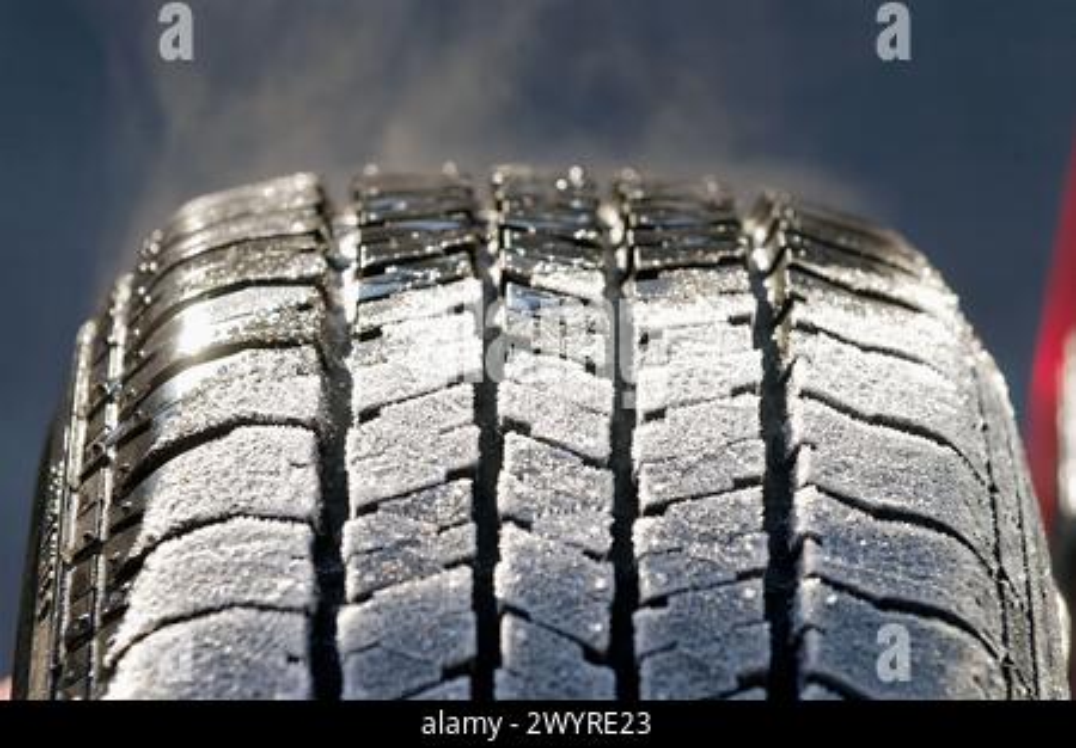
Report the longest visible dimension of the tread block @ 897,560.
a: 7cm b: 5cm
b: 5cm
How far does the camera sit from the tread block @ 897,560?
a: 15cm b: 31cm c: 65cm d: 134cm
c: 65cm
